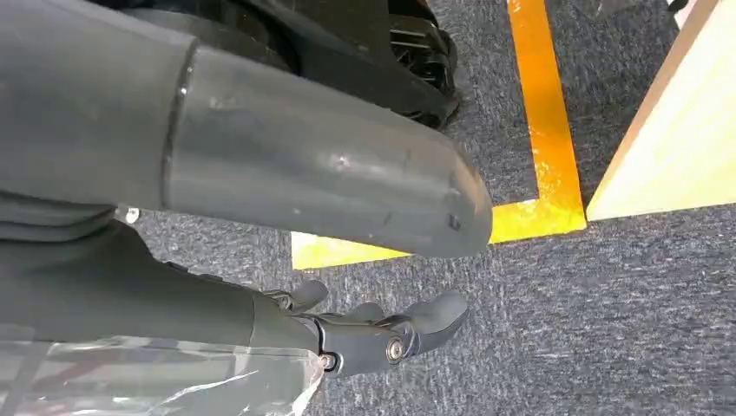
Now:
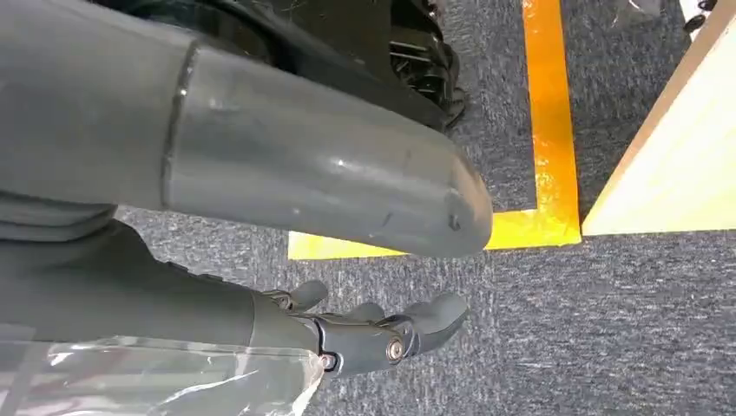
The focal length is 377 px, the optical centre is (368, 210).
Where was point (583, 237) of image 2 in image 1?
[588, 223]
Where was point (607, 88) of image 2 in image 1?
[597, 74]
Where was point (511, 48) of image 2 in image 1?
[500, 43]
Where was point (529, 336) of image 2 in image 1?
[543, 327]
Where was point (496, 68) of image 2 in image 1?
[487, 63]
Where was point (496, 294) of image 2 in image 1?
[505, 287]
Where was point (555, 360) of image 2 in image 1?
[572, 348]
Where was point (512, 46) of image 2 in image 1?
[500, 40]
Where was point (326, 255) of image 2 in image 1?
[332, 262]
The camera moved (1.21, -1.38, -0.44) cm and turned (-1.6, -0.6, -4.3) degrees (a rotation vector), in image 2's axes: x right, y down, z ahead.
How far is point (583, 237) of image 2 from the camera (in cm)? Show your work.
Match in image 1: (588, 223)
Lens distortion: small
With the camera's turn undone = (588, 223) rotated by (1.6, 0.6, 4.3) degrees = (592, 229)
Parallax in x = 592 - 583 = 9 px, too small to triangulate
Estimated depth: about 61.5 cm
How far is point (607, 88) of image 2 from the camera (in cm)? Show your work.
Match in image 1: (597, 74)
Lens distortion: small
With the camera's turn undone = (597, 74) rotated by (1.6, 0.6, 4.3) degrees = (615, 79)
Parallax in y = 79 - 88 = -9 px, too small to triangulate
Estimated depth: about 65.8 cm
